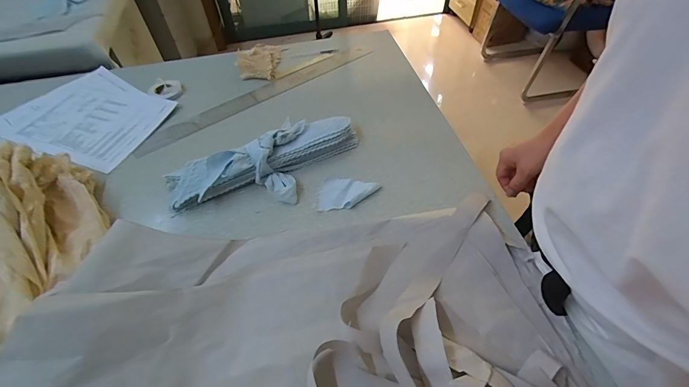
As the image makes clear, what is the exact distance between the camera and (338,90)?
2.839 feet

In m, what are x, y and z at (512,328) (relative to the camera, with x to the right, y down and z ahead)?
(0.216, 0.174, 0.440)

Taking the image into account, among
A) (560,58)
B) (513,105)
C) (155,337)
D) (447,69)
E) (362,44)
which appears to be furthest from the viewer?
(447,69)

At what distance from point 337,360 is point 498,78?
2.439 m

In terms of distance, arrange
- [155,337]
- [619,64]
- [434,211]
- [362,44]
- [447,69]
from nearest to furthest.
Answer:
[619,64]
[155,337]
[434,211]
[362,44]
[447,69]

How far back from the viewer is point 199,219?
0.569 metres

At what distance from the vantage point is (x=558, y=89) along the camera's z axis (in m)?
1.950

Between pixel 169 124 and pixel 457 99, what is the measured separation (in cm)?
228.1

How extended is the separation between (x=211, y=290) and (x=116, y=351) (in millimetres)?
119

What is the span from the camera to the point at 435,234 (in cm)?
50.7

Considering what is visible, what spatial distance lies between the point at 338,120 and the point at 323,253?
279 millimetres

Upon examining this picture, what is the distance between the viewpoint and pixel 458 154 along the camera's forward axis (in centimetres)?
104.1

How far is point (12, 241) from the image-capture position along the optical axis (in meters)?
0.446

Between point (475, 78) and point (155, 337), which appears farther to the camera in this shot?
point (475, 78)

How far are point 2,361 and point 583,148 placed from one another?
1.986ft

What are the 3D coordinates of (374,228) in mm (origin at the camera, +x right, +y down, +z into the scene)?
(46, 54, 522)

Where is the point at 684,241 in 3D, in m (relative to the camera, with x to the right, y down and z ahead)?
(0.180, 0.025, 0.180)

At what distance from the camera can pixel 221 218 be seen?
0.568 m

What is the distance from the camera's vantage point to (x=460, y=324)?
44.2 cm

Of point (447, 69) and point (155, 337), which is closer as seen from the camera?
point (155, 337)

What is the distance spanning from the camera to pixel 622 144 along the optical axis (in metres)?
0.242

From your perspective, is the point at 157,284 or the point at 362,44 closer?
the point at 157,284

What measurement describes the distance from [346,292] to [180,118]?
52.6 cm
